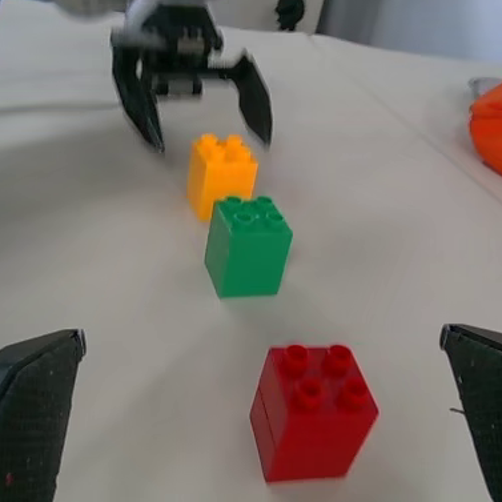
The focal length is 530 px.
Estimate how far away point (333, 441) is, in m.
0.180
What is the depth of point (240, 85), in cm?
36.9
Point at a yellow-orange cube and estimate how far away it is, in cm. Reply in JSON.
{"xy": [221, 172], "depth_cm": 30.1}
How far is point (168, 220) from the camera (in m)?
0.316
